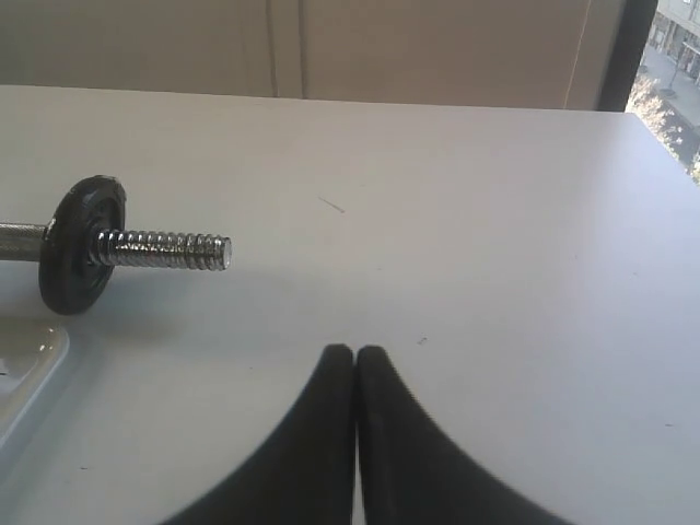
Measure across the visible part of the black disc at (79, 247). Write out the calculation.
Physical span ~ 8.3 cm
Endpoints: (62, 314), (98, 176)
Span in the image = sqrt((98 - 62)**2 + (314 - 176)**2) = 143 px
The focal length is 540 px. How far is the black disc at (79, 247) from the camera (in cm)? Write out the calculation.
Distance from the camera = focal length * physical span / span in the image = 540 * 8.3 / 143 = 31.3 cm
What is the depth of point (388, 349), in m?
0.32
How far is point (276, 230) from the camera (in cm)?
42.2
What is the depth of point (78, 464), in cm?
25.7
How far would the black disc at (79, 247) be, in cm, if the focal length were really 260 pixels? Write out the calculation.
Distance from the camera = focal length * physical span / span in the image = 260 * 8.3 / 143 = 15.1 cm
